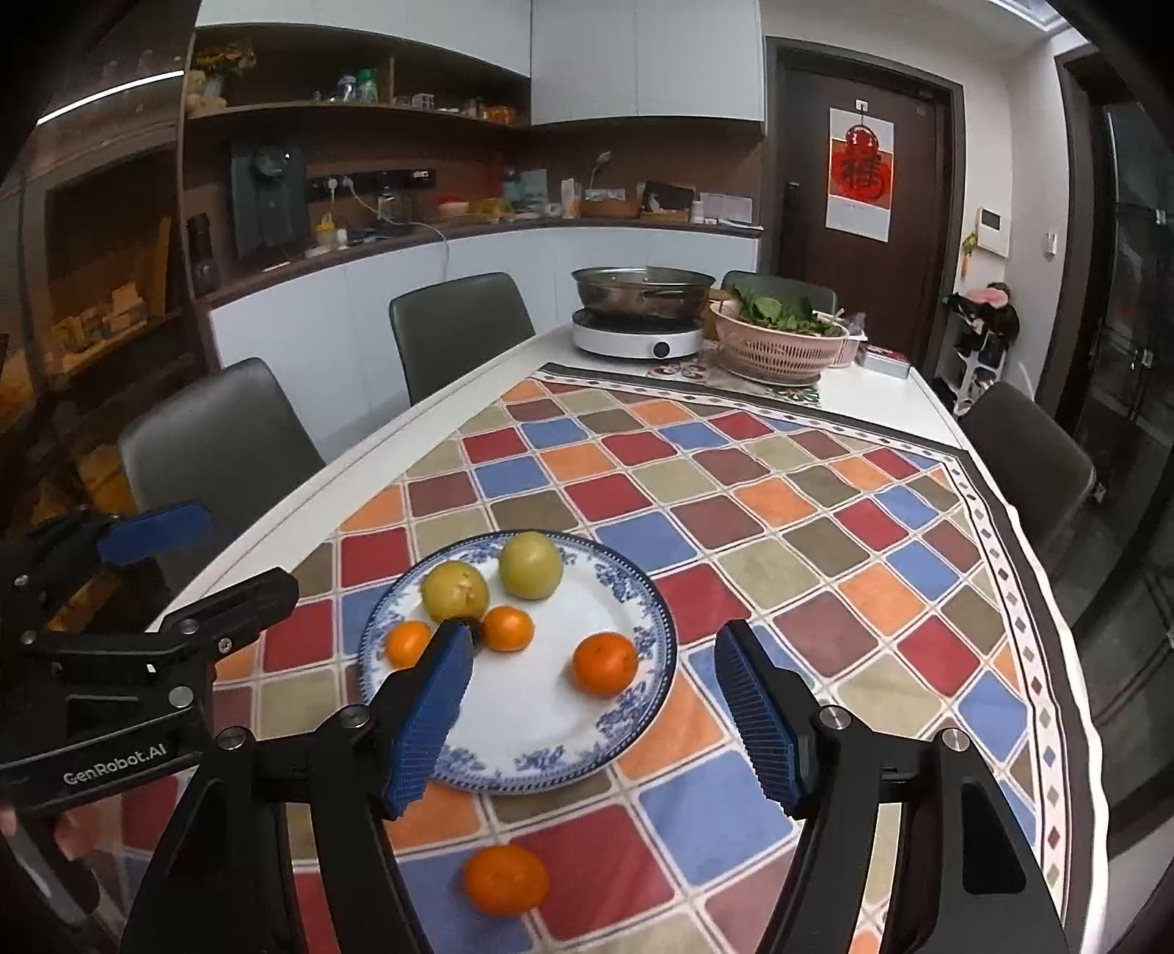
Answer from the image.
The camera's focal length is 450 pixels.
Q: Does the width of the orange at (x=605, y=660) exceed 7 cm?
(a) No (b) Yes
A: a
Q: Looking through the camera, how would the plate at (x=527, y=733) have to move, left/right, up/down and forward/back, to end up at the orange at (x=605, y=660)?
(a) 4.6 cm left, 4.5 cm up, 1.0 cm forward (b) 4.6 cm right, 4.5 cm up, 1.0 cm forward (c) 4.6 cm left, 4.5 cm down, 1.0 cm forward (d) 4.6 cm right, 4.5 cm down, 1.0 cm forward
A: b
